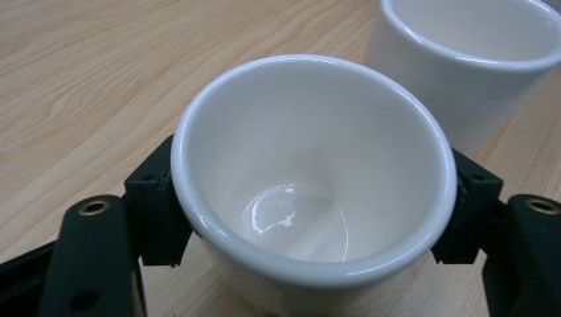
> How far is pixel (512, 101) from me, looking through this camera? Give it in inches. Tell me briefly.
It's roughly 3.8 inches from the lens.
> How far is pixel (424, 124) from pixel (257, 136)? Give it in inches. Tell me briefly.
2.1 inches or so.
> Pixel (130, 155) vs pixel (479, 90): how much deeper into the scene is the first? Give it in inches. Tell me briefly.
Around 2.1 inches, I think.
